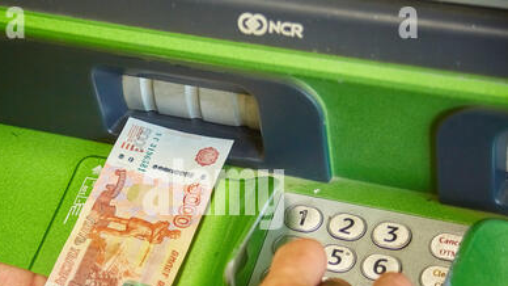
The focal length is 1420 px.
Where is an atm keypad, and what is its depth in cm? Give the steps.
Location: (371, 249)
Opposite edges: (274, 215), (444, 278)
Span in the image = √((444 − 274)² + (278 − 215)²) = 181 px
True span ≈ 10.8 cm
Depth = focal length × true span ÷ span in the image = 1420 × 10.8 ÷ 181 = 84.7 cm
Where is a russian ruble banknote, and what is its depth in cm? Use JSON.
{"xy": [135, 231], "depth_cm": 89.1}
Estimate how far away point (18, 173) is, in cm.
92.9
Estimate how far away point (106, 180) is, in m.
0.91
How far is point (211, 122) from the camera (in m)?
0.91
